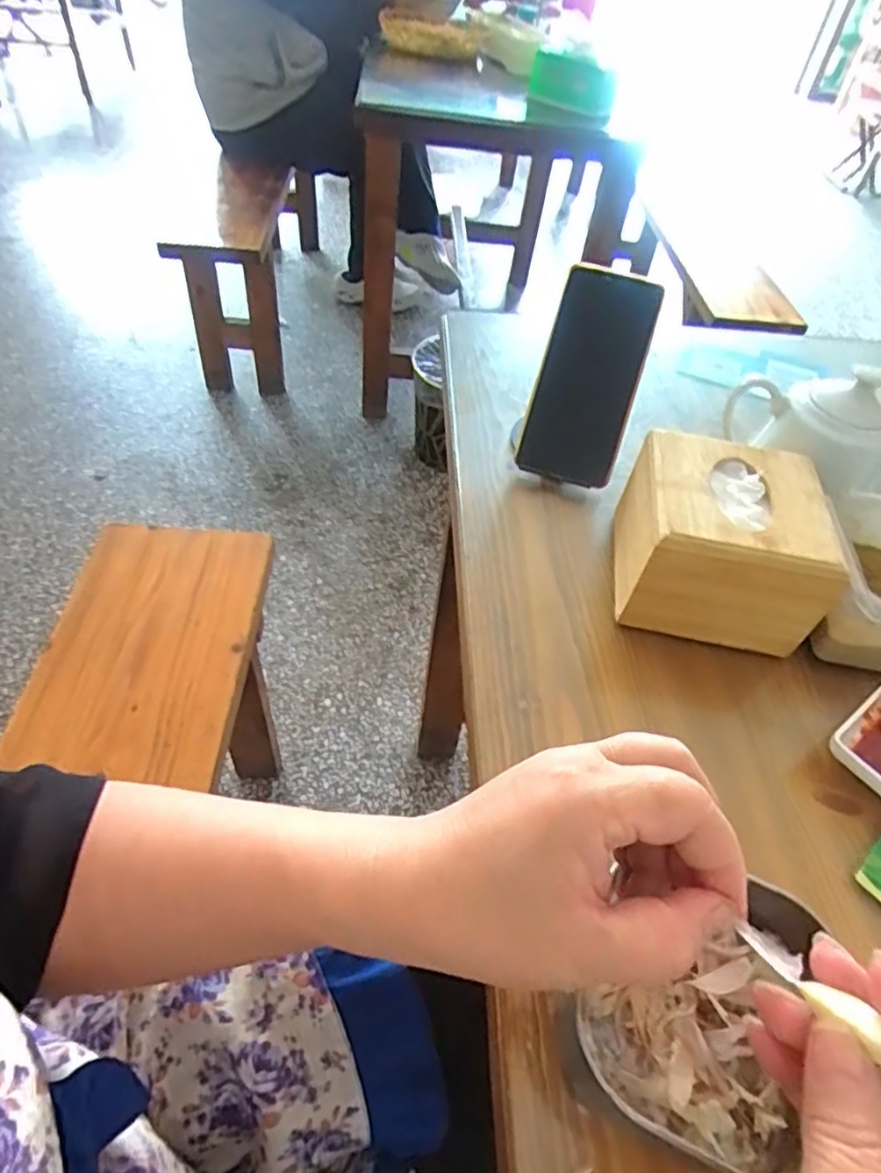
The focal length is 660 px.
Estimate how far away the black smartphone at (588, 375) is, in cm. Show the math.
Edges: (618, 273), (556, 484)
Real size parallel to the image plane ≈ 17.2 cm
Apparent size = √((618 − 556)² + (484 − 273)²) = 220 px
Depth = focal length × real size / apparent size = 660 × 17.2 / 220 = 51.6 cm
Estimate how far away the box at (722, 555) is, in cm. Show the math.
Edges: (612, 560), (846, 560)
Real size parallel to the image plane ≈ 15.8 cm
Apparent size = 846 − 612 = 234 px
Depth = focal length × real size / apparent size = 660 × 15.8 / 234 = 44.6 cm
